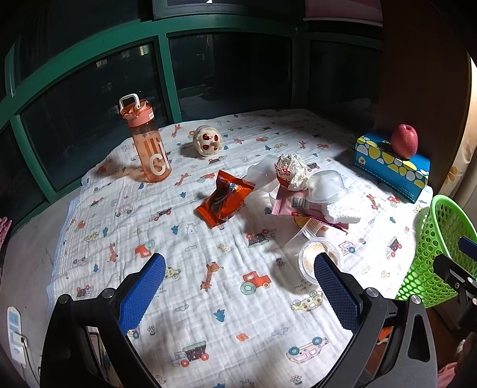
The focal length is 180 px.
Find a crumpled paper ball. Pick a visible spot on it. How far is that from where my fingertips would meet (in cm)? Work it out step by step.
Where the fingertips would meet: pixel (237, 251), depth: about 13.1 cm
Crumpled paper ball: pixel (292, 170), depth: about 26.8 cm
Forward = object depth - fingertip depth = 26.8 - 13.1 = 13.7 cm
Right of the fingertips: about 8.2 cm
Down from the fingertips: about -8.4 cm
Total distance = sqrt(forward^2 + right^2 + down^2) = sqrt(13.7^2 + 8.2^2 + (-8.4)^2) = 18.0 cm
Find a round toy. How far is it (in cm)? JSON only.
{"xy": [207, 140], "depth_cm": 47.2}
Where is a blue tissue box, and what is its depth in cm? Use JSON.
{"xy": [390, 167], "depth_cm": 32.9}
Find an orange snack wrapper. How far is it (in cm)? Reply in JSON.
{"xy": [224, 197], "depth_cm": 31.8}
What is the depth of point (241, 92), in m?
0.66
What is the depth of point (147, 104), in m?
0.34
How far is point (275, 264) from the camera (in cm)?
26.7
